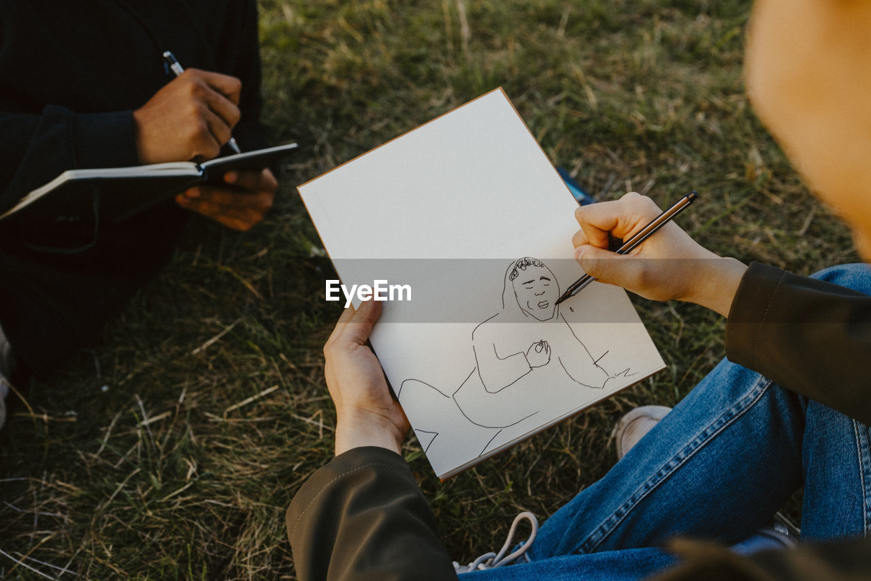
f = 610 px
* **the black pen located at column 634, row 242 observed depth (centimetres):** 50
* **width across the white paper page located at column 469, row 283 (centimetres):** 21
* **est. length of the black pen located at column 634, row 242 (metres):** 0.14
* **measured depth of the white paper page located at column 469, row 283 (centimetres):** 55
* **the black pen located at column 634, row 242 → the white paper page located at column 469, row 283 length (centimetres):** 15
